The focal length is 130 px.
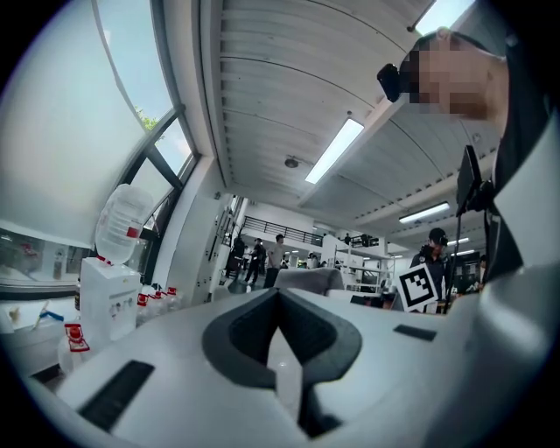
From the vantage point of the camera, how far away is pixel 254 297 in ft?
0.293

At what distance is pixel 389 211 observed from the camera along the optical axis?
2678 millimetres

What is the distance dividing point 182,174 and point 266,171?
1.580m

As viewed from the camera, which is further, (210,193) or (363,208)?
(363,208)

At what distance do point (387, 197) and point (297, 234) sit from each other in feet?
8.567

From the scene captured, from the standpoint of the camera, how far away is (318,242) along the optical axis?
4.056 meters

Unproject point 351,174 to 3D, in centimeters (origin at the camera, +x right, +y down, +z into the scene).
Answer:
(135.7, -92.2, 217.9)

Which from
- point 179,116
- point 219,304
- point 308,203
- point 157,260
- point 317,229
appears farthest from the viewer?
point 317,229

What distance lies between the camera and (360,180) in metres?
2.258

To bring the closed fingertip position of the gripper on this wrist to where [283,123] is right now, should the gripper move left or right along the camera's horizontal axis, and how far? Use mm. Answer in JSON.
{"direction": "right", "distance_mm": 77}

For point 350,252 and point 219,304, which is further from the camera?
point 350,252

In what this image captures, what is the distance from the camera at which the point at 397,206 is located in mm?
2478

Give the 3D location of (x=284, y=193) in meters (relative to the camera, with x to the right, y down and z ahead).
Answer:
(0.185, -0.805, 3.415)

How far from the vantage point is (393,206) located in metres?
2.594

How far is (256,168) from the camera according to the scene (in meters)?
2.628

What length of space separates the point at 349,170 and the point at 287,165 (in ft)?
3.857

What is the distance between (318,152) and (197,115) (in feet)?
5.964

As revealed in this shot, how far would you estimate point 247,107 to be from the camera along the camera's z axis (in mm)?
1372

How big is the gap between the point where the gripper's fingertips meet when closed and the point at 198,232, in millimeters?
1924

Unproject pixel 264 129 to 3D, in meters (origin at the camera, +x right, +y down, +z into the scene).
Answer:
(-0.191, -1.388, 1.698)

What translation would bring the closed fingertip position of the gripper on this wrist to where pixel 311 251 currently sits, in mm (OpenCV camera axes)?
(1044, 784, 3850)

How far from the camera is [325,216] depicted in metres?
3.661

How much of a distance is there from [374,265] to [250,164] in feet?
14.936

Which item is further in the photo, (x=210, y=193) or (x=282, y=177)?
(x=282, y=177)

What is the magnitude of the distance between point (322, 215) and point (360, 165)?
1889 millimetres

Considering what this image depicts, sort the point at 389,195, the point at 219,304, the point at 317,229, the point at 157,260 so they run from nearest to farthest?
the point at 219,304 < the point at 157,260 < the point at 389,195 < the point at 317,229

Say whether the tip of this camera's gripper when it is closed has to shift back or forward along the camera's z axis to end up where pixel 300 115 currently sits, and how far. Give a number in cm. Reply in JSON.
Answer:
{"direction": "forward", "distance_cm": 127.0}
